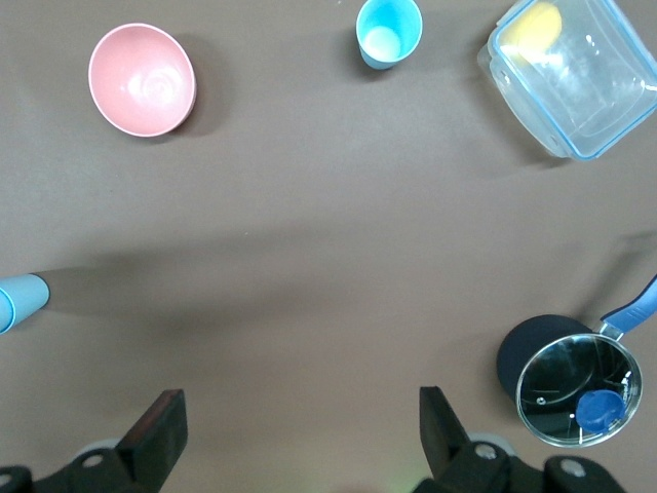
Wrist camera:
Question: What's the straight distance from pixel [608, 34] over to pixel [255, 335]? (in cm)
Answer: 62 cm

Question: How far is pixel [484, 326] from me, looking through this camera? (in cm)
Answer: 61 cm

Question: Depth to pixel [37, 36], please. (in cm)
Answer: 54 cm

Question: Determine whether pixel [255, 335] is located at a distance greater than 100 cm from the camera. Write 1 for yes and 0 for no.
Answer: 0

